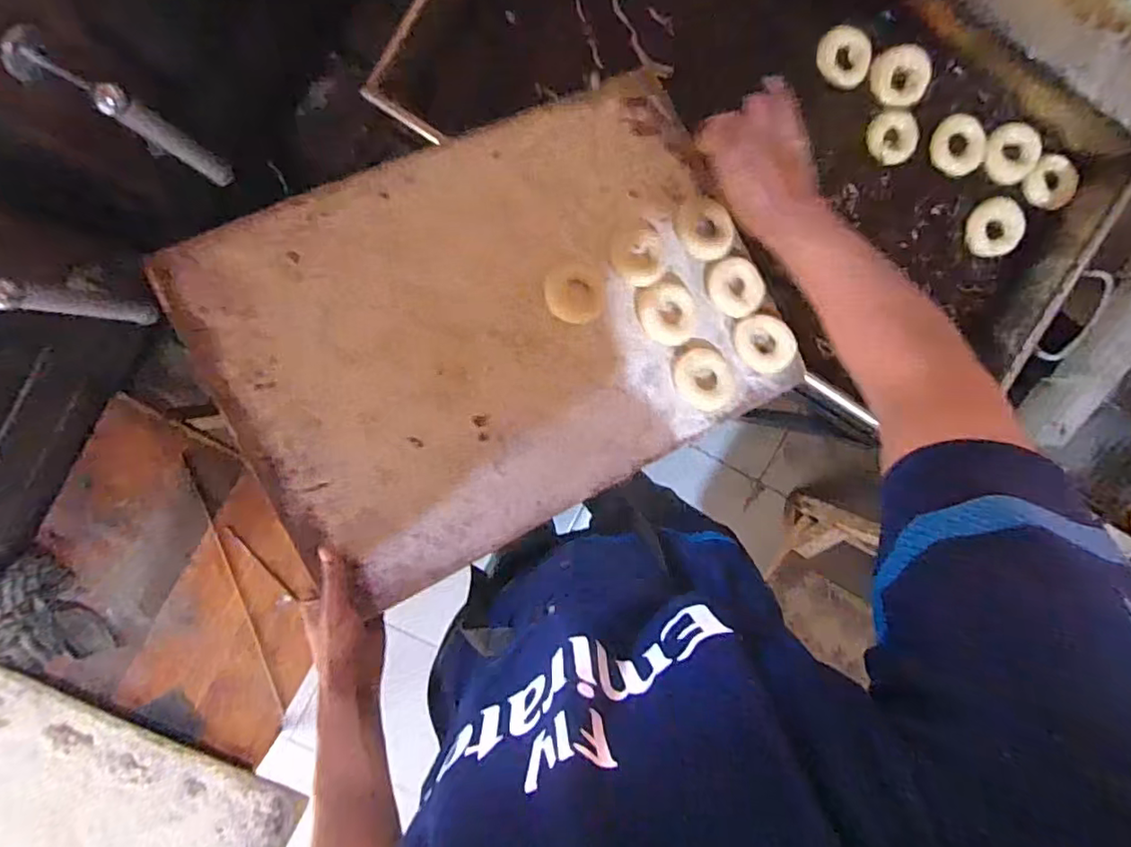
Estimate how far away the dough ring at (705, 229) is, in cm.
69.8
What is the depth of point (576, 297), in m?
0.652
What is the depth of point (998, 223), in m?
0.793
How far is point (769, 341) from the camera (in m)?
0.690
